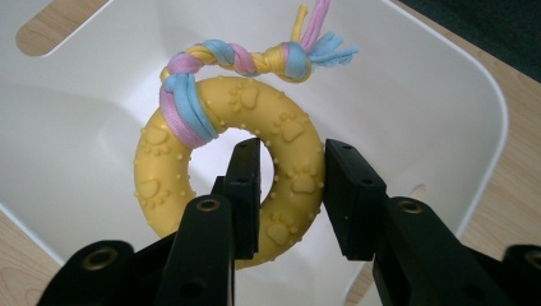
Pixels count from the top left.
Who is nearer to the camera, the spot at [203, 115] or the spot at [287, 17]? spot at [203, 115]
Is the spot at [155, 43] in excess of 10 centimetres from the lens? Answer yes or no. Yes.
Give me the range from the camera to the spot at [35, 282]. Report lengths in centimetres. 23.5
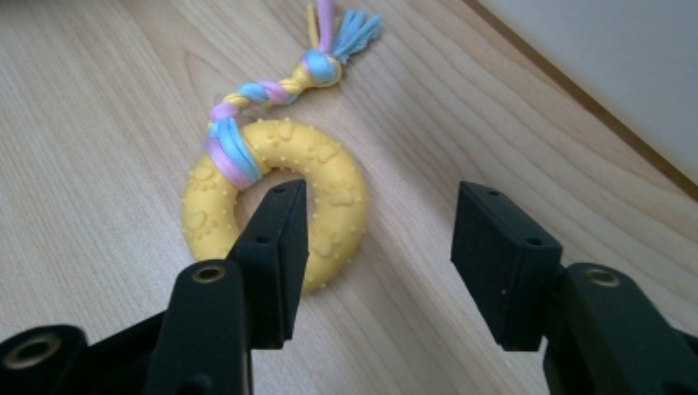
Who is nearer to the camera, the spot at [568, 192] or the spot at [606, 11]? spot at [606, 11]
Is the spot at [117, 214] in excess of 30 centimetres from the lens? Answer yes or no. No.
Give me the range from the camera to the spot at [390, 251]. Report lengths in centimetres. 14.5
